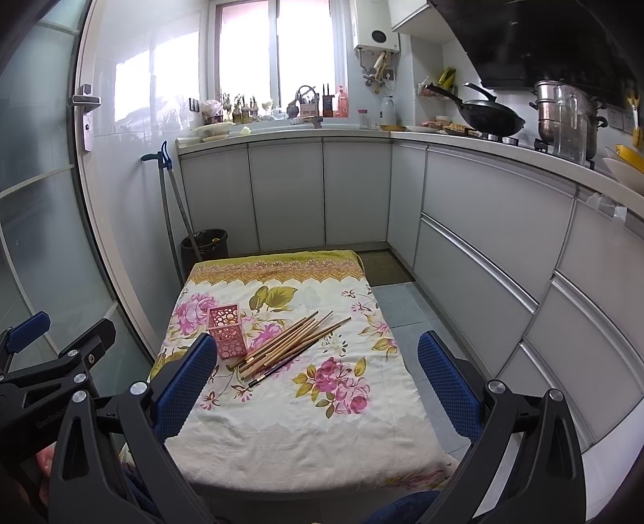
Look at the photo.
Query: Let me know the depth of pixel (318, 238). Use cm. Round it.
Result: I'd say 149 centimetres.
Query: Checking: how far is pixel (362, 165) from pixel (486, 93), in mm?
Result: 800 millimetres or so.
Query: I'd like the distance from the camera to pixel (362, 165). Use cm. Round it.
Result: Somewhere near 129 centimetres.
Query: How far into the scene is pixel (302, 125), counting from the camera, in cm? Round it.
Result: 150 centimetres.
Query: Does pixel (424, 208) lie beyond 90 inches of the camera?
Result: No.
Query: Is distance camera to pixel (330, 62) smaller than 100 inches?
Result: Yes.
